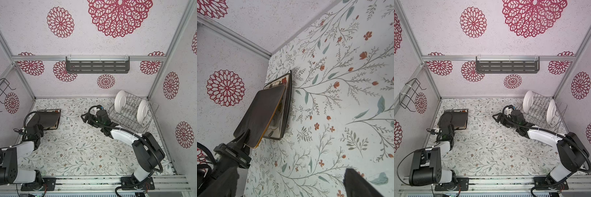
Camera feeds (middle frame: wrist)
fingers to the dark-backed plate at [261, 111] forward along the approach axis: 31.0 cm
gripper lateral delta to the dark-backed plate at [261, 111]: left: 9.9 cm
